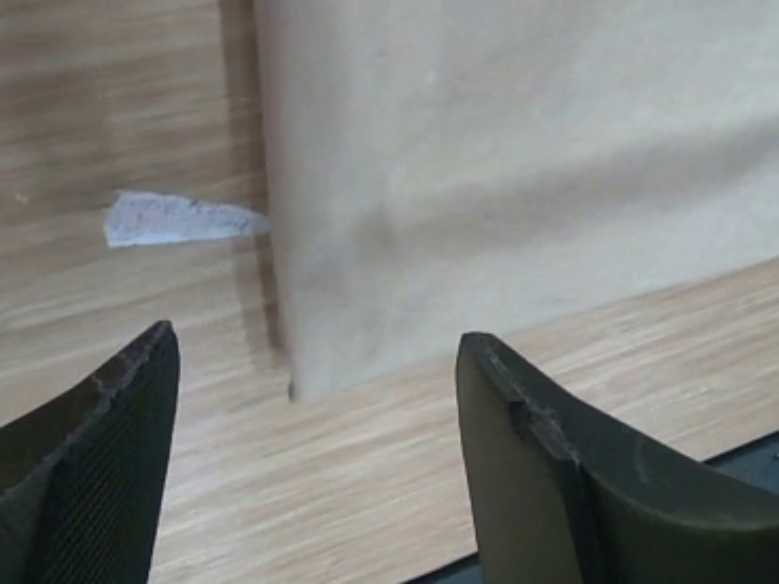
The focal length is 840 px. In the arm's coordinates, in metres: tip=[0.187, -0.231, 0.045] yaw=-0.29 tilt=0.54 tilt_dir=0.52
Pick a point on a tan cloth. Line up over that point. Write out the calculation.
Tan cloth: pixel (639, 7)
Where the gripper would land: (259, 252)
Offset right in the picture ≈ 0.090 m
Offset up in the picture ≈ 0.045 m
Picture right, in the arm's axes = (cos(yaw), sin(yaw)) = (cos(-0.29), sin(-0.29)) = (0.958, -0.286)
Picture up, in the arm's axes = (-sin(yaw), cos(yaw)) = (0.286, 0.958)
Move = offset right × picture right + offset up × picture up = 0.090 × (0.958, -0.286) + 0.045 × (0.286, 0.958) = (0.099, 0.017) m
Target = tip + move = (0.187, -0.231) + (0.099, 0.017) = (0.286, -0.214) m
Distance to move = √(0.099² + 0.017²) = 0.100 m
Lined up to begin with (within 0.02 m)? 0.100 ≥ 0.02, so no
